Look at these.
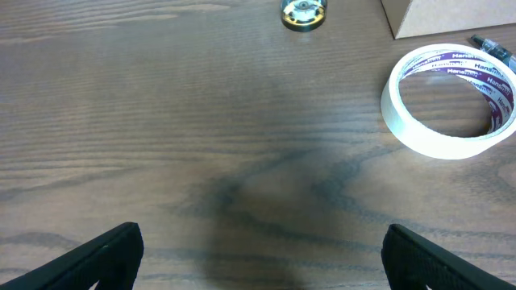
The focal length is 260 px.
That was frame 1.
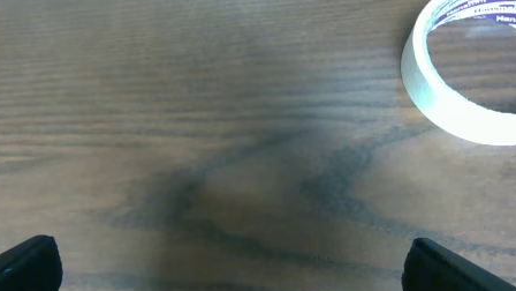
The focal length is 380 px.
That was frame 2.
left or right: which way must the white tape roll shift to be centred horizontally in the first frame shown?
Left
